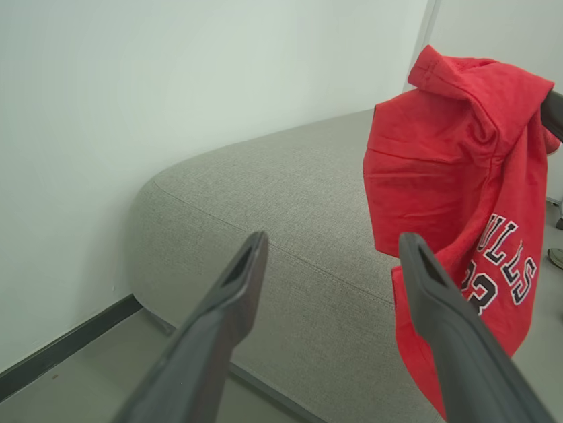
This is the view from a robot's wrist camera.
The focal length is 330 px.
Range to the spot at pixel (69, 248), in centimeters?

54.0 cm

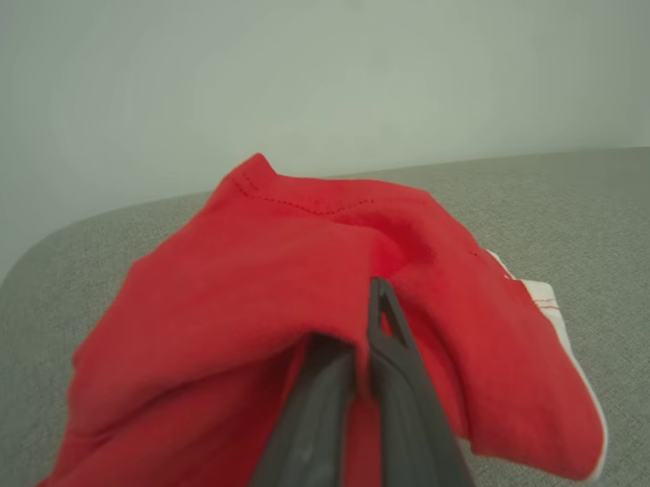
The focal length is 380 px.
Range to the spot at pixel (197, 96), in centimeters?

34.4 cm

